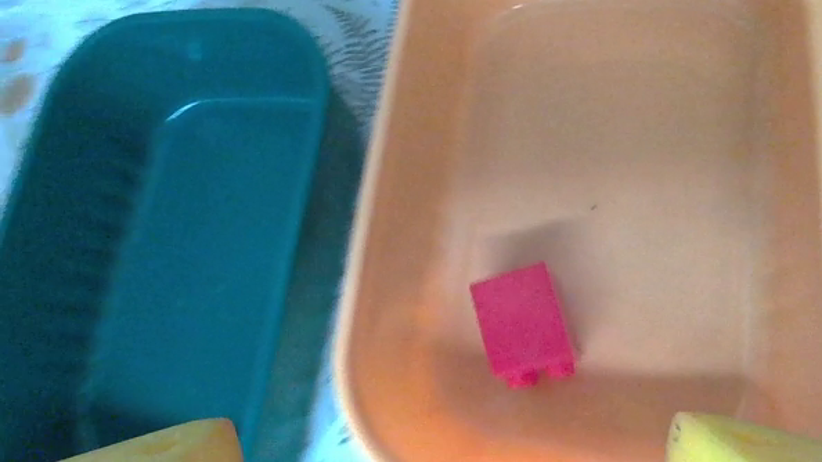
Query: depth relative to the camera, the bare dark teal tray @ column 181, row 223 vs the red brick @ column 523, row 325: farther or closer?
Result: Farther
Query: In the image, does the orange tray @ column 400, row 181 appear to the left of the gripper? (yes/no)
Result: Yes
Query: To put the bare dark teal tray @ column 181, row 223 where the orange tray @ column 400, row 181 is, should it go right or left in the photo?
Result: Right
